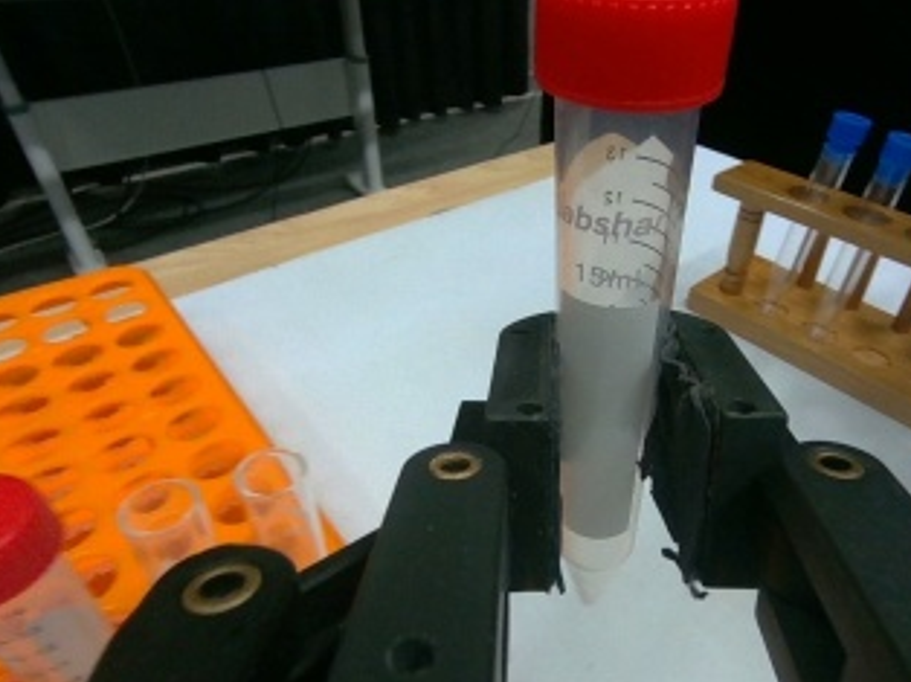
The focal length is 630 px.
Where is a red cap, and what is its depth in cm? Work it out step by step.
Pixel: (631, 50)
Endpoints: (538, 55), (726, 55)
Size in pixels = 726 − 538 = 188 px
Physical size ≈ 1.8 cm
Depth = focal length × physical size ÷ size in pixels = 630 × 1.8 ÷ 188 = 6.0 cm
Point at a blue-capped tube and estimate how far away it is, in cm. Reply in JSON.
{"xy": [848, 274], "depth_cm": 32.8}
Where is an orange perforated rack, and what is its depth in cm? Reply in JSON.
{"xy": [88, 404], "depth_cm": 22.9}
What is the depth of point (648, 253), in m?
0.069
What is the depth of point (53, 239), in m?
1.611
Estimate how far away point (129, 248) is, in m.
1.577
